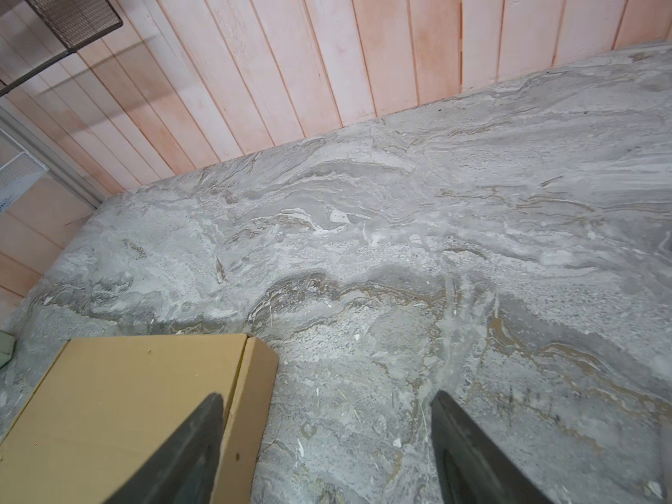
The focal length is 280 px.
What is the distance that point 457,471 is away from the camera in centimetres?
8.1

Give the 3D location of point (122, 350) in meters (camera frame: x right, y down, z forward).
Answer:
(-0.231, 0.100, 0.298)

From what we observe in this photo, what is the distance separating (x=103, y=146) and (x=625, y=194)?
0.90 m

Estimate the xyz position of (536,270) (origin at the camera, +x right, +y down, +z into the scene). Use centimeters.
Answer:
(17.7, 1.5, 25.7)

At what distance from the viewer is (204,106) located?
0.53 m

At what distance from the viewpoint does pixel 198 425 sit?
7.7 centimetres

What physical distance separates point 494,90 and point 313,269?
1.215 ft

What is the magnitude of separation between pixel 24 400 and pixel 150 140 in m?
0.48

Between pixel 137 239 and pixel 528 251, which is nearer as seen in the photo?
pixel 528 251

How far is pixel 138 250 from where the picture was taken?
51.2 cm

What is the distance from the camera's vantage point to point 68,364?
0.32 m

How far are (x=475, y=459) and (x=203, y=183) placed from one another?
0.62 metres

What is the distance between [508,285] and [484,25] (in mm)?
352

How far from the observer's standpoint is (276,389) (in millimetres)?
274

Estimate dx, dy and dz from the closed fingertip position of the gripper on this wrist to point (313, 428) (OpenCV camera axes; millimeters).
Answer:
(-15, 92, 148)

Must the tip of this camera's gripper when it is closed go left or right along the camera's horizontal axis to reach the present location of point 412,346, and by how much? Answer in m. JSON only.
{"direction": "right", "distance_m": 0.072}

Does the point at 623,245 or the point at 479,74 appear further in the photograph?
the point at 479,74

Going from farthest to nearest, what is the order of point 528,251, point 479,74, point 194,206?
1. point 194,206
2. point 479,74
3. point 528,251

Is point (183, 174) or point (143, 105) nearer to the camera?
point (143, 105)

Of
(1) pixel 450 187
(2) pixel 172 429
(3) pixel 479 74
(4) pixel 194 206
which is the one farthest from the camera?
(4) pixel 194 206

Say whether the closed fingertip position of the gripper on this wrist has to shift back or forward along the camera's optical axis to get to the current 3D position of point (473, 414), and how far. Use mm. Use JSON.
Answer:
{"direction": "forward", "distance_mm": 119}

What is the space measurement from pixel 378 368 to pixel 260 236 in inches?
9.87

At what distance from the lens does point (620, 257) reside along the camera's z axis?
0.24 m

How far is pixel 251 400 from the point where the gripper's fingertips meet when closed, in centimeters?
17.4

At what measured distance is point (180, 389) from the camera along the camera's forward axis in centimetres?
24.6

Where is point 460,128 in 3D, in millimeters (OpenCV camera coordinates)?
(175, -164, 403)

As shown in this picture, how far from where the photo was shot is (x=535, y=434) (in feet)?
0.65
